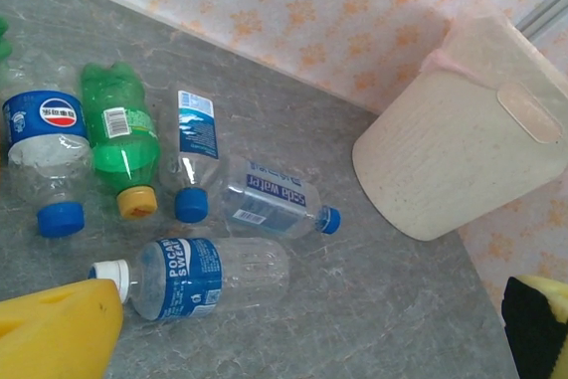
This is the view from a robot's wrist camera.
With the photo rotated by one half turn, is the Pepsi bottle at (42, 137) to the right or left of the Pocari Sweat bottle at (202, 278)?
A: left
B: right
B
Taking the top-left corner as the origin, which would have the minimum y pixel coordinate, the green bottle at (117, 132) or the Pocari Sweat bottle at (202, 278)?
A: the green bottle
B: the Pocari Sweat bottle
A
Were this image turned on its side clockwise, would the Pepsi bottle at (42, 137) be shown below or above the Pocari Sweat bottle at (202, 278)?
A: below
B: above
B
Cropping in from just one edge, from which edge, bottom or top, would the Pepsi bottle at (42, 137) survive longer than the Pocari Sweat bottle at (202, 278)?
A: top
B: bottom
B
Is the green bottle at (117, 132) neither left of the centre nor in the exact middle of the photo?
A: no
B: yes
A
